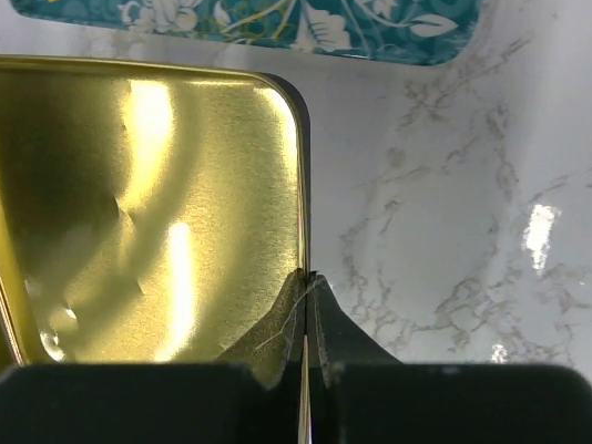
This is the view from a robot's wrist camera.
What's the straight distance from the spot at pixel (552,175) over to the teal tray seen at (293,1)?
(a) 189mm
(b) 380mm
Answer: a
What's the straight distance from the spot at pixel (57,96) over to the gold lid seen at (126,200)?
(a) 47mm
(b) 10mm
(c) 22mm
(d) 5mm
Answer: a
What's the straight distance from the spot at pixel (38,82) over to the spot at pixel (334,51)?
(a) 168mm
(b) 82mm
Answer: a
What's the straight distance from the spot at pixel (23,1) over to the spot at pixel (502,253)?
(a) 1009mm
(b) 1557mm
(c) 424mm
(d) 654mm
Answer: c
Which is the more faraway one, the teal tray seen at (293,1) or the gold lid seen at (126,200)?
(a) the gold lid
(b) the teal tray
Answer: b
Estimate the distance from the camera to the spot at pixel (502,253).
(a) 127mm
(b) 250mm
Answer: b
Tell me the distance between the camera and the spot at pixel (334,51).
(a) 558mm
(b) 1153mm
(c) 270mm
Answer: c
